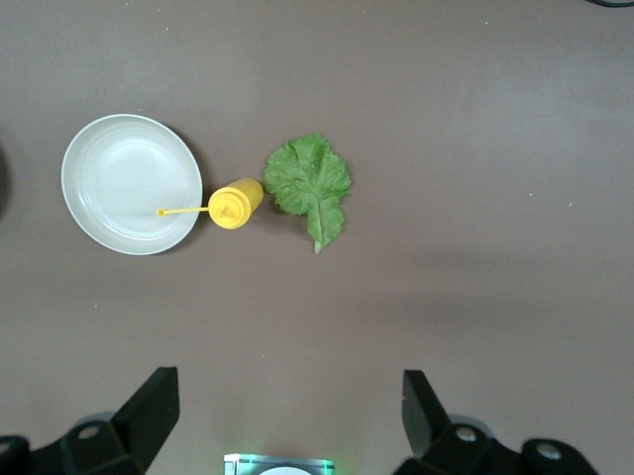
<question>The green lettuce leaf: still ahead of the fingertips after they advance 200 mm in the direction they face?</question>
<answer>Yes</answer>
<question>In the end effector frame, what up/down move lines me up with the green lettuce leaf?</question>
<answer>Up by 101 mm</answer>
